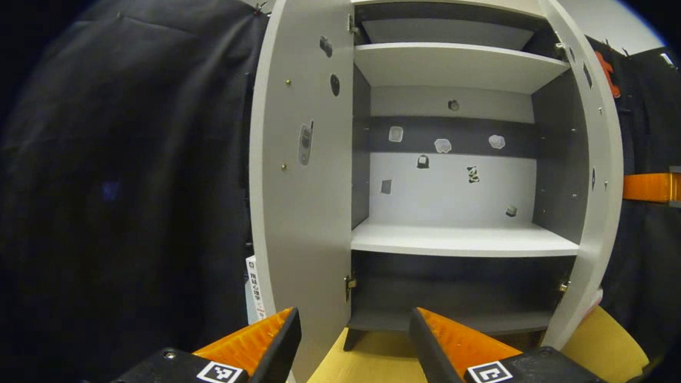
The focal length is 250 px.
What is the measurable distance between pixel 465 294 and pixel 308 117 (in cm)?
56.2

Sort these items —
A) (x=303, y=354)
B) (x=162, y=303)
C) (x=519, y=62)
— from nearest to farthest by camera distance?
(x=303, y=354) → (x=519, y=62) → (x=162, y=303)

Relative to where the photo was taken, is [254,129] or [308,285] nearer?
[254,129]

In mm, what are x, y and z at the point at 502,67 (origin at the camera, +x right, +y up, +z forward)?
(375, 345, 419)

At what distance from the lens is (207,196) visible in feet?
2.23

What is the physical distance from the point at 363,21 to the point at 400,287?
81.2cm

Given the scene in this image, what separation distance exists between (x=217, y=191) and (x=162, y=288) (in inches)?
15.49

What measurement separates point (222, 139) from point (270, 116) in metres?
0.60

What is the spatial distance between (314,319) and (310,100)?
318mm

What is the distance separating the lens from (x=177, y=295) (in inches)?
22.91

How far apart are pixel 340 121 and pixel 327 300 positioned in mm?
309

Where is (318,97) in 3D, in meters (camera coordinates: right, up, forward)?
(-0.029, 0.136, 0.292)

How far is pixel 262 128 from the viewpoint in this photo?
19.6cm

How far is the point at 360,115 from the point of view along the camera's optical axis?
0.58 meters

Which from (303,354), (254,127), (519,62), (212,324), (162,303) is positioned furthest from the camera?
(212,324)

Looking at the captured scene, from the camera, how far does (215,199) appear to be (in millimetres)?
704

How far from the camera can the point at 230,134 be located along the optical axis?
2.351 feet

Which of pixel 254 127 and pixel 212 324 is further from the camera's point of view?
pixel 212 324

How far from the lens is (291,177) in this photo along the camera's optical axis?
243 millimetres

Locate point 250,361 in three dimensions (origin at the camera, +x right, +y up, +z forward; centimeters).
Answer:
(-4.1, -8.2, 7.6)

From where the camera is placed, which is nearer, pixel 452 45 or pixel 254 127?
pixel 254 127

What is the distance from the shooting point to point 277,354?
0.290 ft

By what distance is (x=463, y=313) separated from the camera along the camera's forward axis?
0.42 m
